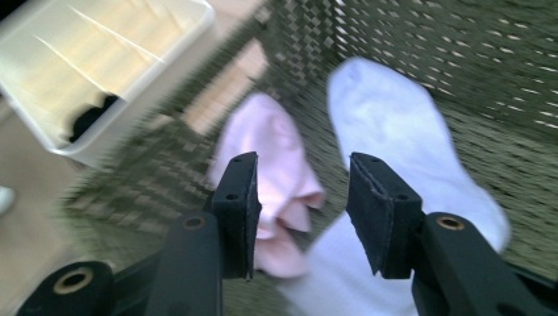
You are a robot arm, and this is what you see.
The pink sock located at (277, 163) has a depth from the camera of 207 millimeters.
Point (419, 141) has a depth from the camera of 231 millimeters.
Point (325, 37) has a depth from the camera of 272 millimeters.
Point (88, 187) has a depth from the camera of 163 millimeters.
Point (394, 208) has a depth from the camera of 71 millimeters.
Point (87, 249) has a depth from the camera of 142 millimeters.
